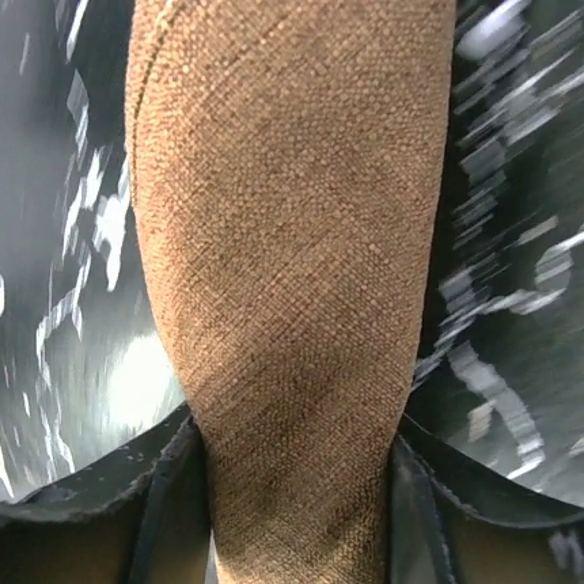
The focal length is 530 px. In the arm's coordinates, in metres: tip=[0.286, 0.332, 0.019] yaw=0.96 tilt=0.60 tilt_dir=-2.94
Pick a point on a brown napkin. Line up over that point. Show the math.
Brown napkin: at (287, 121)
Going straight down, the gripper lands at: (306, 383)
Error right in the picture ≈ 0.016 m (measured in the arm's xy plane; from this camera angle, the point appears left of the landing spot)
Error up in the picture ≈ 0.076 m
Picture right, in the arm's axes = (cos(yaw), sin(yaw)) = (cos(0.96), sin(0.96)) = (0.574, 0.819)
Picture up, in the arm's axes = (-sin(yaw), cos(yaw)) = (-0.819, 0.574)
Move = error right * picture right + error up * picture up = 0.016 * (0.574, 0.819) + 0.076 * (-0.819, 0.574) = (-0.053, 0.057) m
New position = tip + move = (0.286, 0.332) + (-0.053, 0.057) = (0.233, 0.389) m
Distance to move = sqrt((-0.053)^2 + 0.057^2) = 0.078 m
Lined up already (within 0.02 m)? 0.078 >= 0.02, so no
